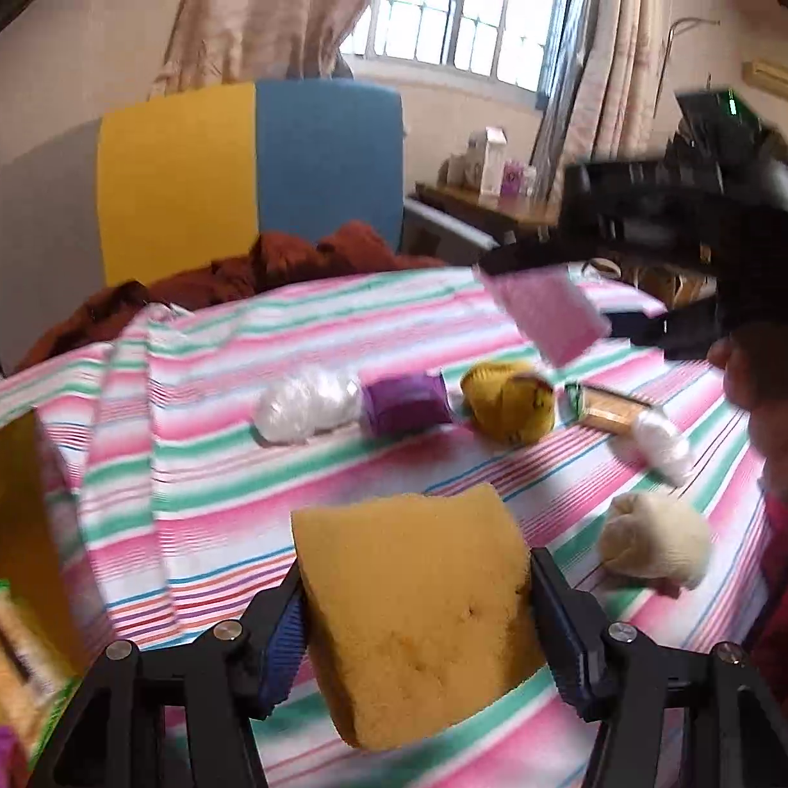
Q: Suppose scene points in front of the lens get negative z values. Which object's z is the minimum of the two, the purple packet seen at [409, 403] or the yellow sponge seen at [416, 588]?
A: the purple packet
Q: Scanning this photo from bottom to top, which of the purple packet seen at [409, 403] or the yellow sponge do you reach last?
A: the purple packet
